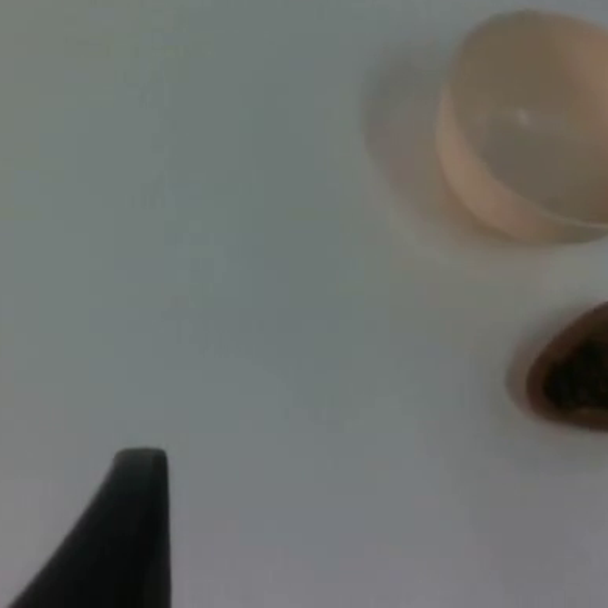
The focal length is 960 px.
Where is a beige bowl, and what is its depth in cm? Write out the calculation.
Location: (561, 135)
Edge pixels: (563, 16), (563, 239)
Size in the image = 239 - 16 = 223 px
True size ~ 12.9 cm
Distance = focal length * true size / size in the image = 960 * 12.9 / 223 = 55.5 cm
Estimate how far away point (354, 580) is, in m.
0.453
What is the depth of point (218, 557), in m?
0.446
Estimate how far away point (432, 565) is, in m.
0.464
